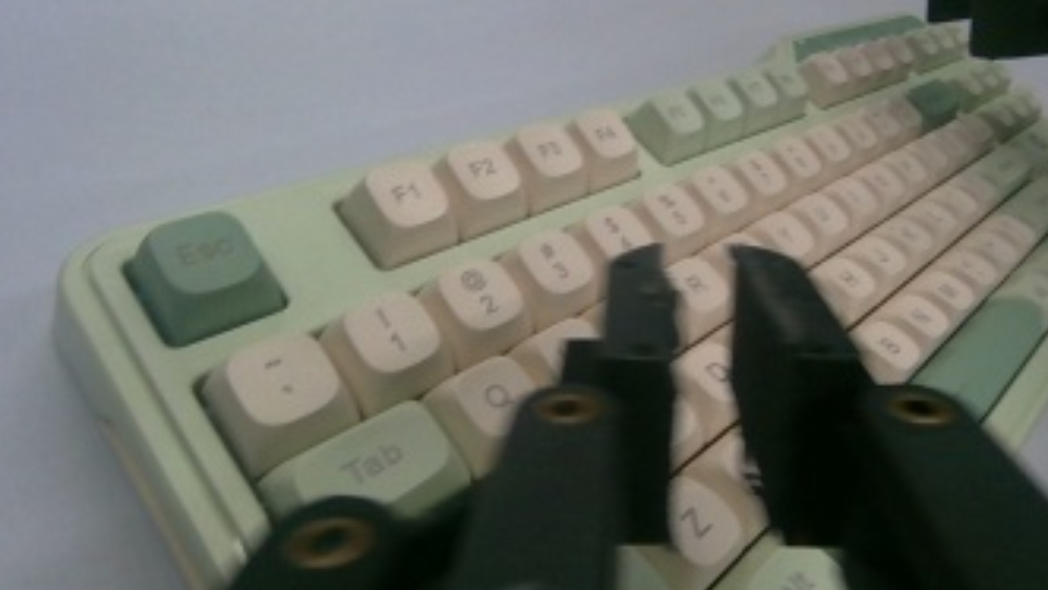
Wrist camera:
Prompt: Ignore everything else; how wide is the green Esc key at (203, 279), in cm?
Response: 1.9 centimetres.

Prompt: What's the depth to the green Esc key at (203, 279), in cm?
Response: 11.0 centimetres.

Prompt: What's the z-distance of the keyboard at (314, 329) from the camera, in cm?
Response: 12.0 centimetres.

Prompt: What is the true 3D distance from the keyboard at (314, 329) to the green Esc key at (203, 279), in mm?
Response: 19 millimetres.

